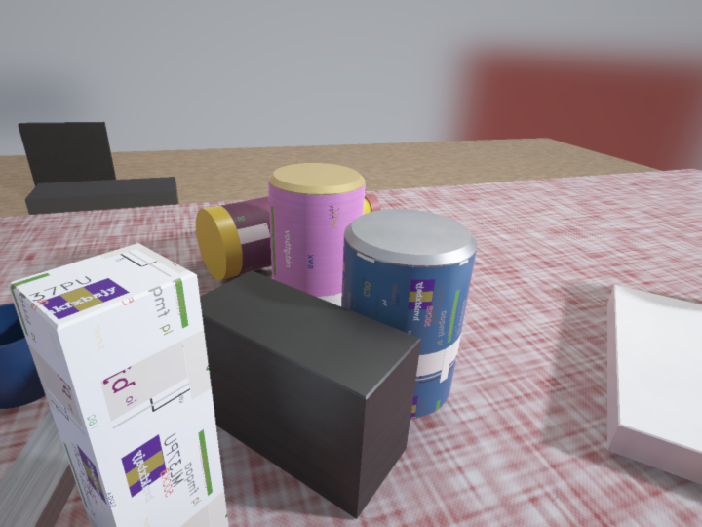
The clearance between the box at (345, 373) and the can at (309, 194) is 6 centimetres.
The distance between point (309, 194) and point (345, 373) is 16 centimetres.
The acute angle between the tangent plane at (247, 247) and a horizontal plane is 81 deg.
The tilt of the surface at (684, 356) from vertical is 90 deg.
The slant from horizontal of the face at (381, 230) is 0 deg.
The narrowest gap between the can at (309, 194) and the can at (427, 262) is 5 centimetres.
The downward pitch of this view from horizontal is 27 deg.
